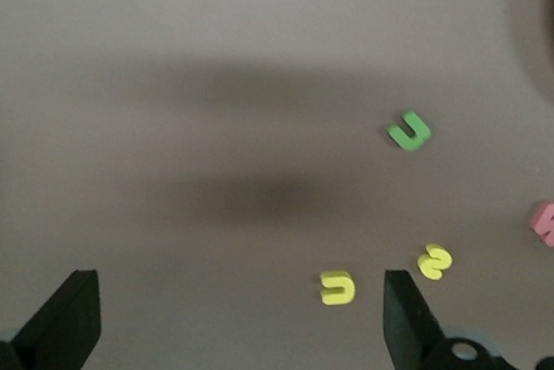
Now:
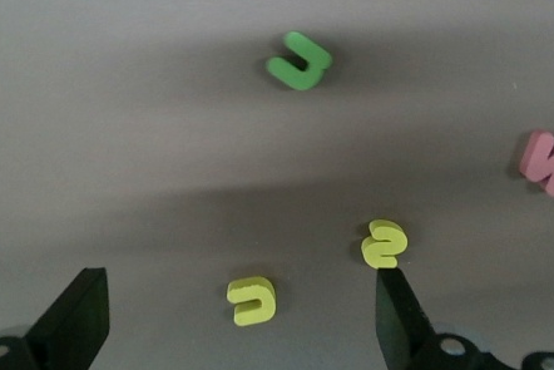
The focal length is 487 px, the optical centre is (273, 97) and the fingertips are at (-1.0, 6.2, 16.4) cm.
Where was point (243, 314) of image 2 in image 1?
[329, 296]
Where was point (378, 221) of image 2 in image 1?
[433, 245]
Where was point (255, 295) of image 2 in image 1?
[341, 283]
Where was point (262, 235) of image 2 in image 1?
[353, 242]
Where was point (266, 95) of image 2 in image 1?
[380, 149]
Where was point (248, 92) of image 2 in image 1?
[369, 144]
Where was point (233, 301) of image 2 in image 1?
[325, 286]
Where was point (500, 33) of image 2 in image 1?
[534, 134]
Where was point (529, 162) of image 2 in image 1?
[538, 221]
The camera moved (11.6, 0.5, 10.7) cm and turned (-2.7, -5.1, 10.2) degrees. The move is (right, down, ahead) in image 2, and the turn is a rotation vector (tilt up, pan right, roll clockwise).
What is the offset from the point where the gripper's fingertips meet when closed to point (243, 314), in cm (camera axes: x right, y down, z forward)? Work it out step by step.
Match in image 1: (329, 296)
Lens distortion: small
Corrected for the turn = (329, 296) rotated by (2.7, 5.1, -10.2) degrees = (404, 256)
Shift in x = 404 − 243 = 161 px
Pixels from centre = 404 − 273 = 131 px
Depth = (focal length × move right − pixels from centre × move ahead) / shift = (487 × 11.6 − 131 × 10.7) / 161 = (5649.2 − 1401.7) / 161 = 4247.5 / 161 = 26.4 cm
Right of the camera = (x − centre x) × depth / focal length = (243 − 273) × 26.4 / 487 = -1.6 cm
Down from the camera = (y − centre y) × depth / focal length = (314 − 97) × 26.4 / 487 = 11.8 cm
Offset = (right, down, depth) − fingertips = (-1.6, 11.8, 26.4) − (-1.0, 6.2, 16.4) = (-0.6, 5.6, 10.0) cm
Between the fingers? no
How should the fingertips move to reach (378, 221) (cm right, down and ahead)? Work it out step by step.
Match in image 1: (433, 245)
Lens distortion: small
Corrected for the turn = (433, 245) rotated by (2.7, 5.1, -10.2) degrees = (503, 190)
Shift in x = 503 − 378 = 125 px
Pixels from centre = 503 − 273 = 230 px
Depth = (focal length × move right − pixels from centre × move ahead) / shift = (487 × 11.6 − 230 × 10.7) / 125 = (5649.2 − 2461) / 125 = 3188.2 / 125 = 25.5 cm
Right of the camera = (x − centre x) × depth / focal length = (378 − 273) × 25.5 / 487 = 5.5 cm
Down from the camera = (y − centre y) × depth / focal length = (221 − 97) × 25.5 / 487 = 6.5 cm
Offset = (right, down, depth) − fingertips = (5.5, 6.5, 25.5) − (-1.0, 6.2, 16.4) = (6.5, 0.3, 9.1) cm
Between the fingers? no
